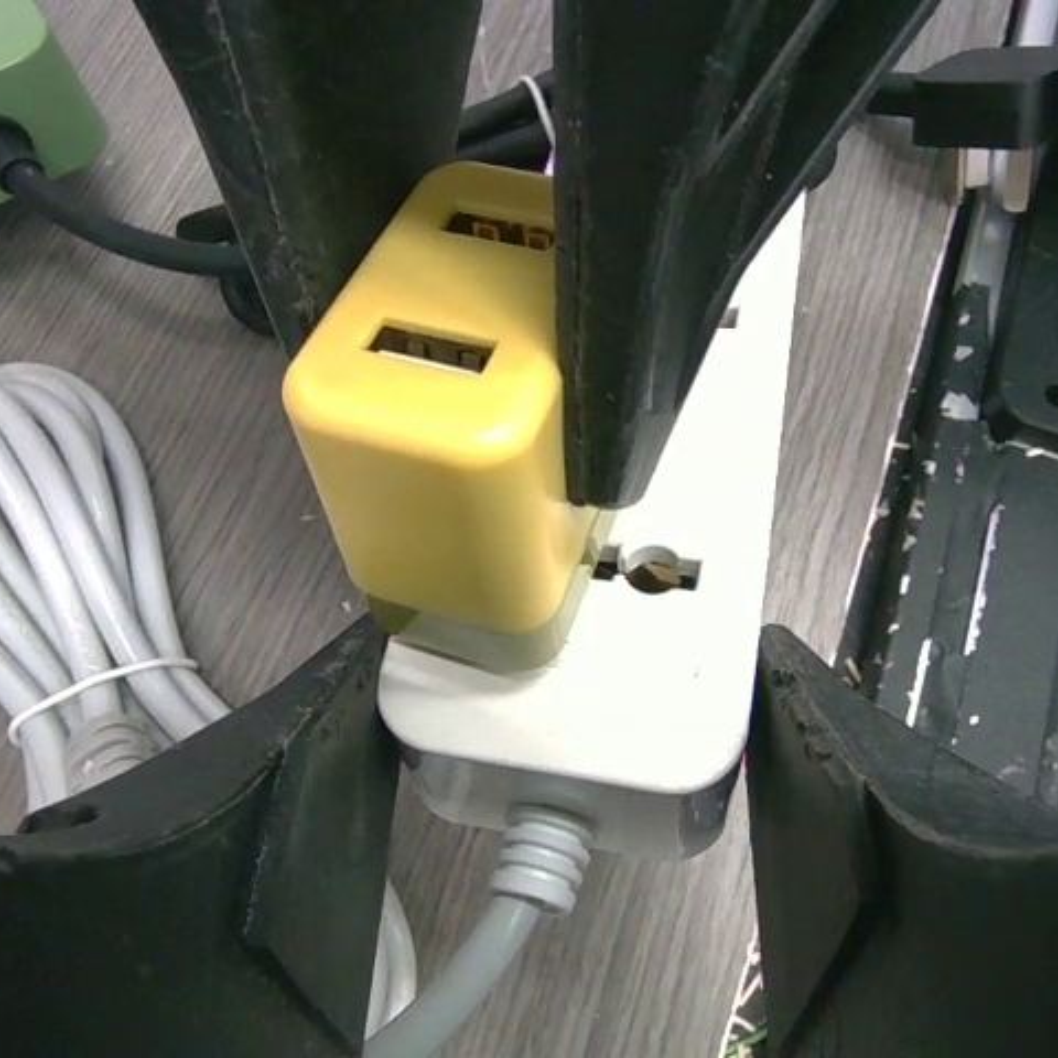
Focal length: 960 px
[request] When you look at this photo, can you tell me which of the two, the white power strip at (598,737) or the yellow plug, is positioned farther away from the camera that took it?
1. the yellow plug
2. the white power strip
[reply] 2. the white power strip
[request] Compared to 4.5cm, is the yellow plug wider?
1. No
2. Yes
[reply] 1. No
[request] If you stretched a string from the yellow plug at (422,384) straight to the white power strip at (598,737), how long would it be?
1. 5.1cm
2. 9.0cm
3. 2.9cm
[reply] 1. 5.1cm
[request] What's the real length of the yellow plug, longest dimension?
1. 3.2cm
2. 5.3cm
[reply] 2. 5.3cm
